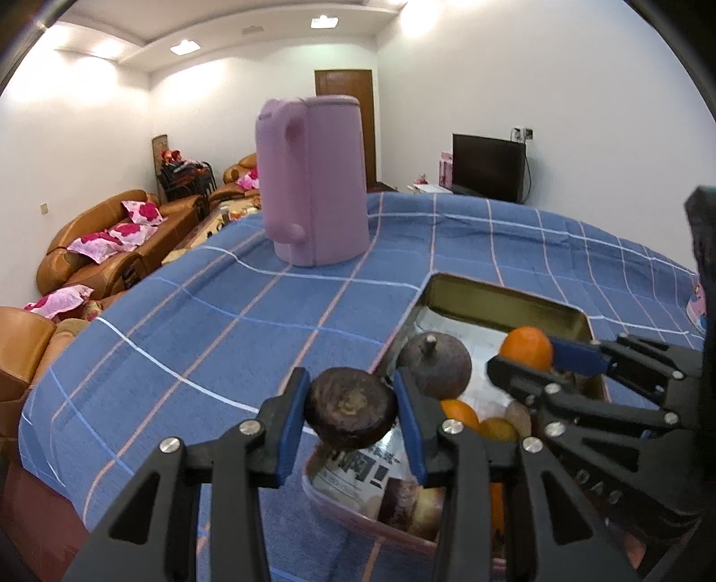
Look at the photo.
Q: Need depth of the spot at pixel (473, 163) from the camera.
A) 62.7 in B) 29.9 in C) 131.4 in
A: A) 62.7 in
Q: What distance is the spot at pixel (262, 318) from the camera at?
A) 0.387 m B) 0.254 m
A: B) 0.254 m
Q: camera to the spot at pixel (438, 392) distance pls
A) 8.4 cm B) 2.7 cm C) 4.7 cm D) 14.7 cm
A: D) 14.7 cm
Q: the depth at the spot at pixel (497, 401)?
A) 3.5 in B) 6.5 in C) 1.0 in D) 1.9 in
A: B) 6.5 in
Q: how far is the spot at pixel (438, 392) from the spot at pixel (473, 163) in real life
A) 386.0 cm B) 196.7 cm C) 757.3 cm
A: B) 196.7 cm
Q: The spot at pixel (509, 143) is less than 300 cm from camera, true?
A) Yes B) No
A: A) Yes
